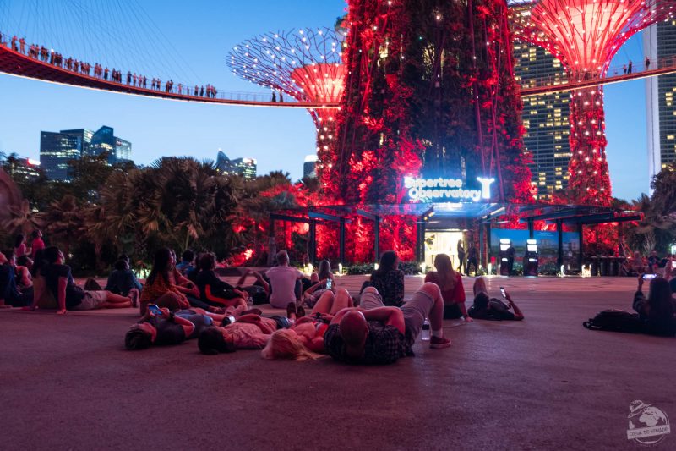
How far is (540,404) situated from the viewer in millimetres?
4461

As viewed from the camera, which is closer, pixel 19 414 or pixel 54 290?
pixel 19 414

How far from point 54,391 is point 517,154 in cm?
3655

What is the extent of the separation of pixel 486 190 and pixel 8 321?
88.9ft

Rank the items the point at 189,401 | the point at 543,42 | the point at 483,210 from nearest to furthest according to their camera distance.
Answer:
the point at 189,401 < the point at 483,210 < the point at 543,42

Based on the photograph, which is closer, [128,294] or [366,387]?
[366,387]

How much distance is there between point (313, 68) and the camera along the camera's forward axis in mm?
41125

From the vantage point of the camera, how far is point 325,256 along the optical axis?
38.0 meters

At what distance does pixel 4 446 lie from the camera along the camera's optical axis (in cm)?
349

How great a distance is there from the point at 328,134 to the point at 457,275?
3668 centimetres

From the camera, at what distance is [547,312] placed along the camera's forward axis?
11.6m

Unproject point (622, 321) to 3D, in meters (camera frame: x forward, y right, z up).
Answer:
(8.70, 4.35, -1.47)

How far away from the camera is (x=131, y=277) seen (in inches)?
553

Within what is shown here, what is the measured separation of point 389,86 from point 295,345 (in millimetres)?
32092

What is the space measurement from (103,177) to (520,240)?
3959cm

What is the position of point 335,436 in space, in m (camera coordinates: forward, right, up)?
(3.68, -0.02, -1.36)

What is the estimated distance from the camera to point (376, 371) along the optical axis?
5738 millimetres

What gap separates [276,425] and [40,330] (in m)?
6.53

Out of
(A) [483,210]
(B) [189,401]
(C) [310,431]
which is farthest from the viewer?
(A) [483,210]

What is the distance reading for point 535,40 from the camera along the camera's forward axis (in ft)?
131

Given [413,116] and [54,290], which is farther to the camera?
[413,116]

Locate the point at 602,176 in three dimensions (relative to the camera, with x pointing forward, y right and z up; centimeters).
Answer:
(3862, 1800, 333)

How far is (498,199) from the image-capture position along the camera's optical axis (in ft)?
117
